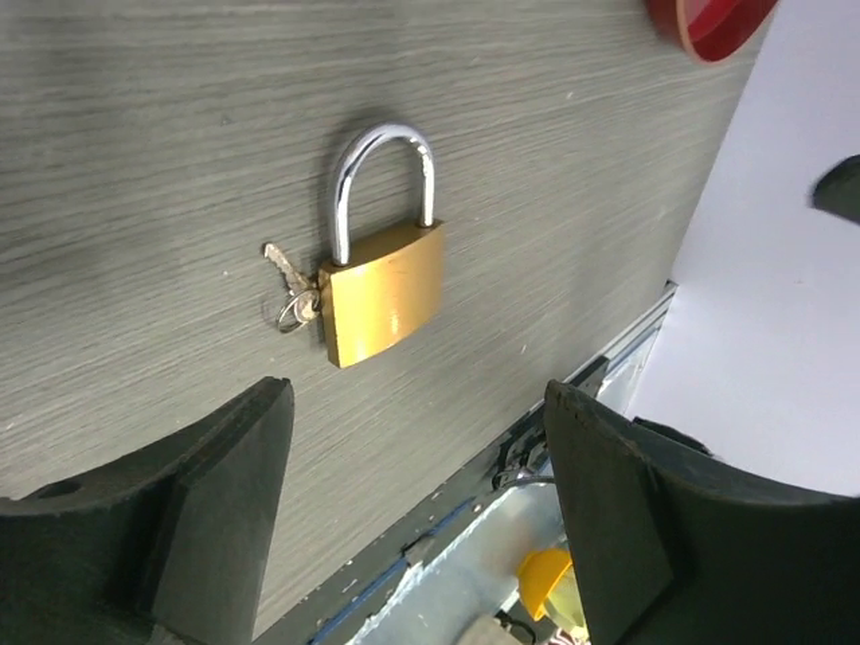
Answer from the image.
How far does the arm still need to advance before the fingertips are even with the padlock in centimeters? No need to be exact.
8 cm

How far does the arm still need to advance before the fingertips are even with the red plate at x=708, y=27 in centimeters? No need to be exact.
34 cm

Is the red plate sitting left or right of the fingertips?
right

